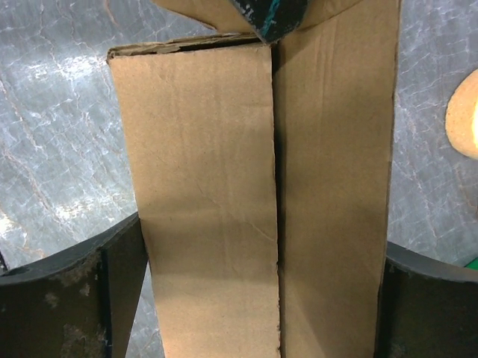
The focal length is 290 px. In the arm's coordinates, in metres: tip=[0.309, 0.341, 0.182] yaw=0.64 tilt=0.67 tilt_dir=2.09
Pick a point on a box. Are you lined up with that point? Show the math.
Box: at (259, 143)
Going straight down, the gripper lands at: (233, 215)
Error right in the picture ≈ 0.006 m
Error up in the picture ≈ 0.039 m
Picture right, in the arm's axes = (cos(yaw), sin(yaw)) = (cos(0.64), sin(0.64)) = (0.802, 0.597)
Picture up, in the arm's axes = (-sin(yaw), cos(yaw)) = (-0.597, 0.802)
Move = error right × picture right + error up × picture up = 0.006 × (0.802, 0.597) + 0.039 × (-0.597, 0.802) = (-0.018, 0.035) m
Target = tip + move = (0.309, 0.341) + (-0.018, 0.035) = (0.291, 0.376) m
Distance to move = √((-0.018)² + 0.035²) = 0.039 m
Lined up (within 0.02 m)? 0.039 ≥ 0.02, so no
